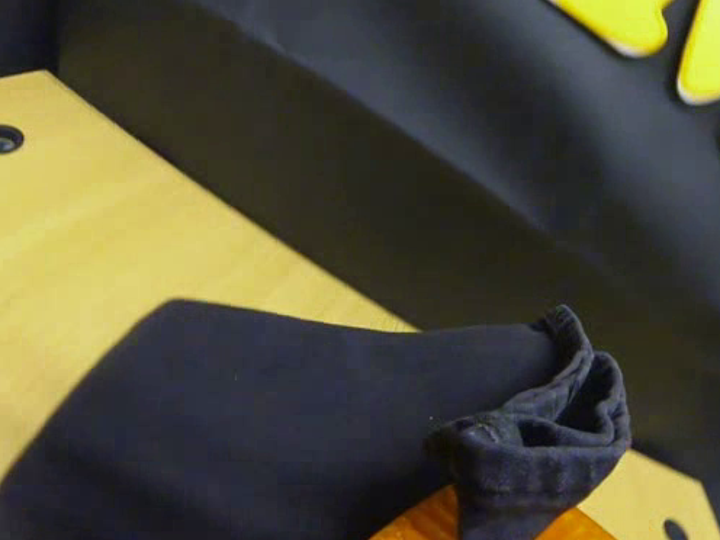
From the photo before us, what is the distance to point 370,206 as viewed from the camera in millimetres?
382

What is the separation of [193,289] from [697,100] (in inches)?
16.60

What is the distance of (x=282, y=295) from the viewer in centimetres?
40.8

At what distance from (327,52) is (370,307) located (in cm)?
26.3

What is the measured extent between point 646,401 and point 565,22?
16.93 inches

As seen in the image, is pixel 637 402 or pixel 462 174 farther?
pixel 637 402

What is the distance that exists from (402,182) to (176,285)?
0.661ft

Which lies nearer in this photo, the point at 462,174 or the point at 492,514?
the point at 492,514

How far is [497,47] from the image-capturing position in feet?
0.940

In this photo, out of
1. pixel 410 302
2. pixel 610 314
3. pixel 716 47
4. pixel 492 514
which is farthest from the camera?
pixel 410 302

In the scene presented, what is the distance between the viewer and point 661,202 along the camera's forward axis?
0.299 m

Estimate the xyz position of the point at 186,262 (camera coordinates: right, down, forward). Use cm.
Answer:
(-15.0, -0.9, 37.5)

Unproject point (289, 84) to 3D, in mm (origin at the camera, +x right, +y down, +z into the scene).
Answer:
(-67, -167, 347)

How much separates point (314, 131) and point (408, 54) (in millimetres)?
102

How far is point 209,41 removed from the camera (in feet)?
1.140

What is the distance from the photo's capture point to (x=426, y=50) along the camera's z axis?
11.95 inches

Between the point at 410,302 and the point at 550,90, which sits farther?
the point at 410,302

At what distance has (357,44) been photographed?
31.6cm

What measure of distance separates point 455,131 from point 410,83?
5.5cm

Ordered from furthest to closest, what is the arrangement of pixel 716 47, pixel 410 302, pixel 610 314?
1. pixel 410 302
2. pixel 610 314
3. pixel 716 47

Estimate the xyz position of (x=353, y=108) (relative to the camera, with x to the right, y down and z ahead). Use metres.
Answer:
(-0.012, -0.141, 0.340)

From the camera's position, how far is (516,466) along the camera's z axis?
94mm

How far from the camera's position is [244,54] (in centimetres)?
34.4
